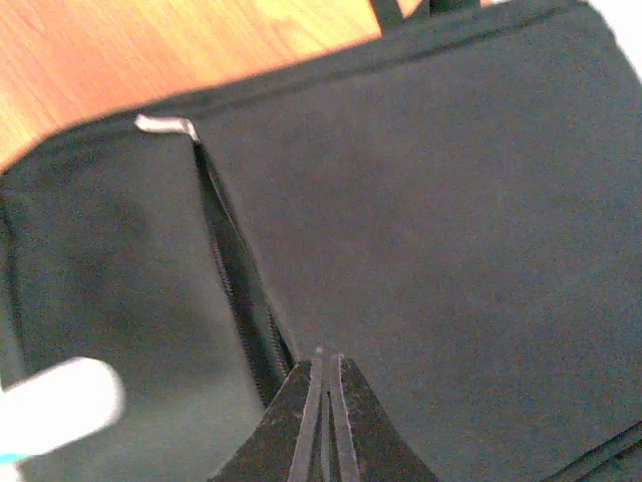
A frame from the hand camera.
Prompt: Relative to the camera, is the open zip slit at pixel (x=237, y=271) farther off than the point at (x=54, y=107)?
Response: Nope

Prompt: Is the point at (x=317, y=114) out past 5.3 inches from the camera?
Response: Yep

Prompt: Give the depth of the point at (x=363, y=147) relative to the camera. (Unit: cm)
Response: 25.3 centimetres

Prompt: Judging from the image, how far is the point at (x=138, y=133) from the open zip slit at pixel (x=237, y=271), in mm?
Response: 117 millimetres

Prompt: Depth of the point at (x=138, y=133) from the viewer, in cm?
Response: 26.4 centimetres

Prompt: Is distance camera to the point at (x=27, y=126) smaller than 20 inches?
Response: Yep

